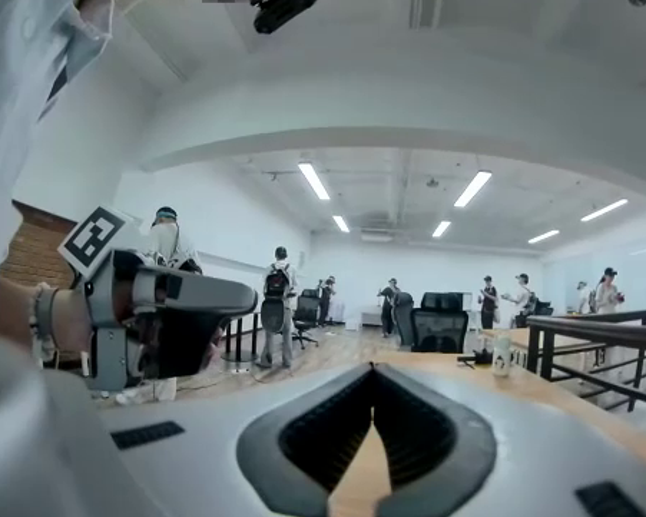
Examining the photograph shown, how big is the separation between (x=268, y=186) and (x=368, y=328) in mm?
4218

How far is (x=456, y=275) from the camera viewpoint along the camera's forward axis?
4539 millimetres

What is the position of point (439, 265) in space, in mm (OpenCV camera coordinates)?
(2807, 186, 4709)

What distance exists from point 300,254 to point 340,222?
1.350 metres

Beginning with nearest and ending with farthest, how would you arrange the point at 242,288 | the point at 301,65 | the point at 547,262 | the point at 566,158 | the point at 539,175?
the point at 242,288, the point at 566,158, the point at 301,65, the point at 539,175, the point at 547,262

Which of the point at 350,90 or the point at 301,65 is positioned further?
the point at 301,65

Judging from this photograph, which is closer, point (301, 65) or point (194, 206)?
point (301, 65)

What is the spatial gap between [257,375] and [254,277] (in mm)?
2248

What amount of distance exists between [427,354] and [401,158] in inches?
124.27

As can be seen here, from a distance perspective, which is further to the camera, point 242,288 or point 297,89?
point 297,89

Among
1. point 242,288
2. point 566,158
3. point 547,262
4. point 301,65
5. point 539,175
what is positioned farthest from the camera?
point 547,262

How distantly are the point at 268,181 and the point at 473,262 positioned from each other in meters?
5.075

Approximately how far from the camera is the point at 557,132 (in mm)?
809

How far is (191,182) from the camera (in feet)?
9.471

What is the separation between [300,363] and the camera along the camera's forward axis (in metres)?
3.064

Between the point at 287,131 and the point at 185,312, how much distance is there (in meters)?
1.527

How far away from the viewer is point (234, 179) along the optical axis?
3660 millimetres

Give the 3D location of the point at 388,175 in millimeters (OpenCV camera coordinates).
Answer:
(1193, -1586, 3750)

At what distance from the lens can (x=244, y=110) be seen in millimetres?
1553

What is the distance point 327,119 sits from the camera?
1.310 meters

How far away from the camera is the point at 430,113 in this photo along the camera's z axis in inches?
43.87

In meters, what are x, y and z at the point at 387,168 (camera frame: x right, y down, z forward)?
(1.111, -1.649, 3.573)

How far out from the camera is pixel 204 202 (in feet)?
10.353
